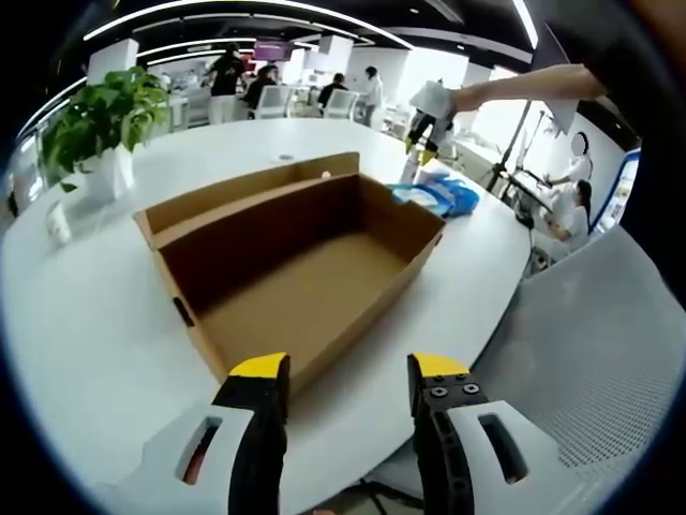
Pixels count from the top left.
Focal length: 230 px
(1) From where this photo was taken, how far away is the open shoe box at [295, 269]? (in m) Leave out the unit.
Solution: 0.278
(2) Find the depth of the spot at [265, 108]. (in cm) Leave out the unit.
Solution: 213.9
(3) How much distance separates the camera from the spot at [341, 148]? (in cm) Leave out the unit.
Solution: 70.1
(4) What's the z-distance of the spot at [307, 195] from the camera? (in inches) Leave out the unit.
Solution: 10.7
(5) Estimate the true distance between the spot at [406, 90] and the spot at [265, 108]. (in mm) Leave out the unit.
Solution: 3727
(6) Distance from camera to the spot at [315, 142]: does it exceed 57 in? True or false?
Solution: false
